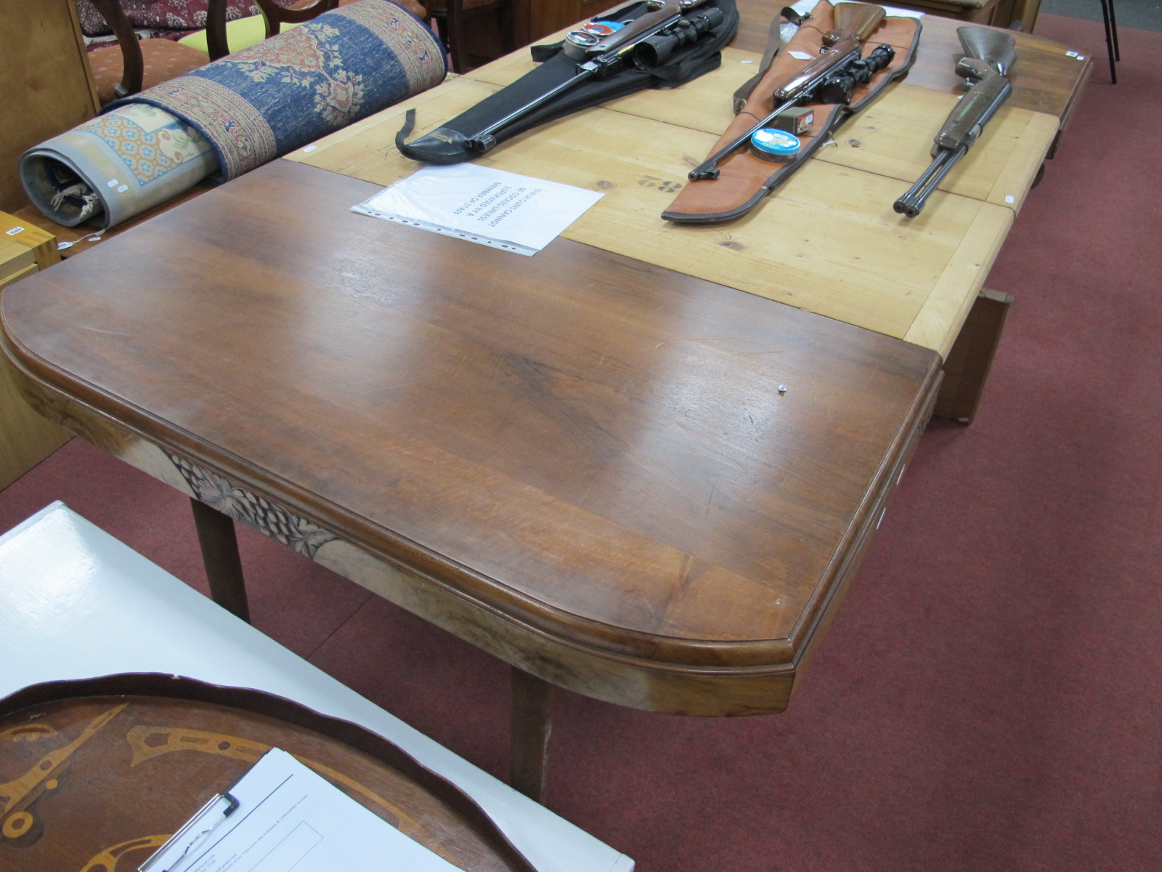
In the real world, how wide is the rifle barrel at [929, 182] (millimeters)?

About 30 mm.

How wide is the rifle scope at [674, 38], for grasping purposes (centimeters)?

Probably around 4.3 cm.

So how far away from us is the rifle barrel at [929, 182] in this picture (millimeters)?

I'd estimate 1877 mm.

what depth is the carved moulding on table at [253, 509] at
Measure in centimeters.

Approximately 142.9 cm.

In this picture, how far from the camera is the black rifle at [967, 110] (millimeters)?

It's roughly 2075 mm from the lens.

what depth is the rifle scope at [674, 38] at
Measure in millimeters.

2292 mm, roughly.

